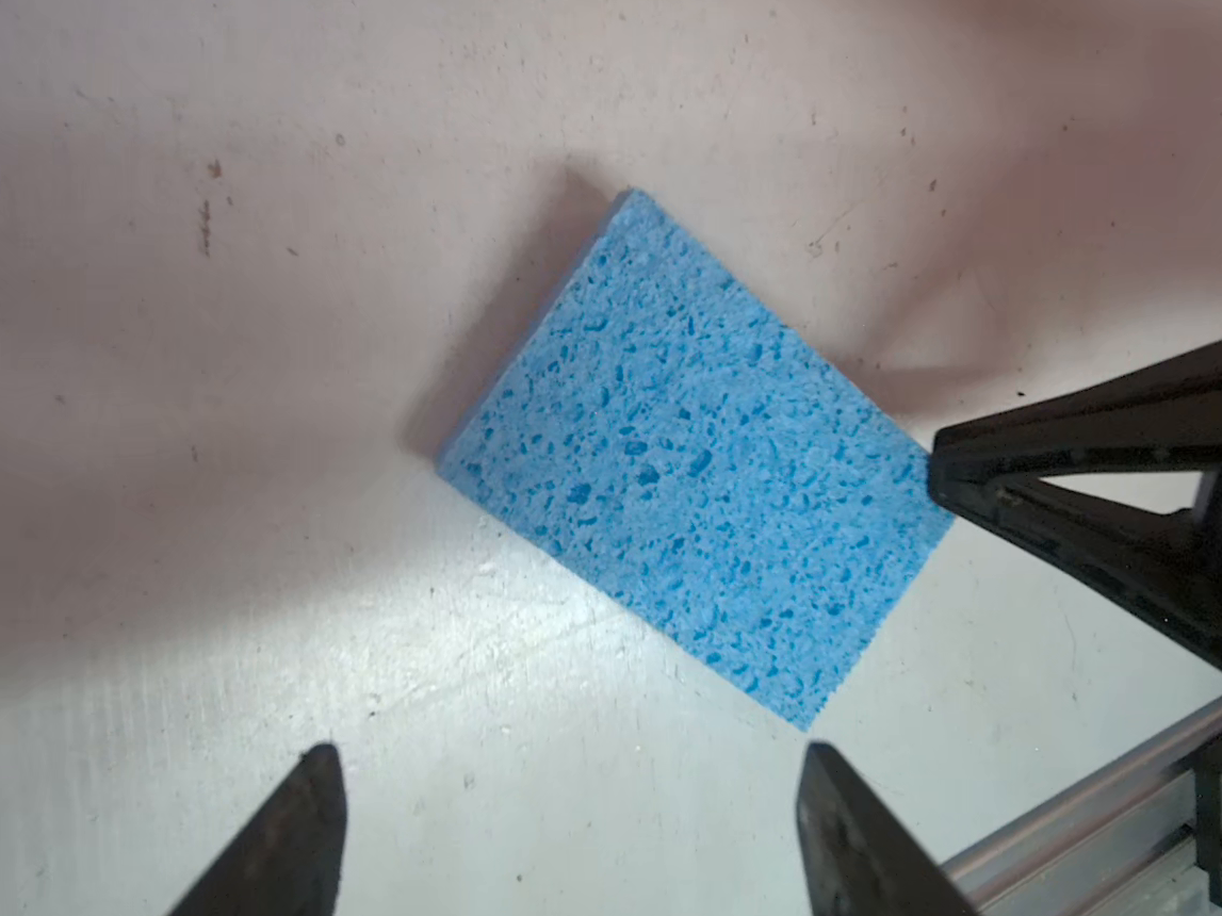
| the thin speckled blue sponge @ (693, 455) span across | 75 mm |
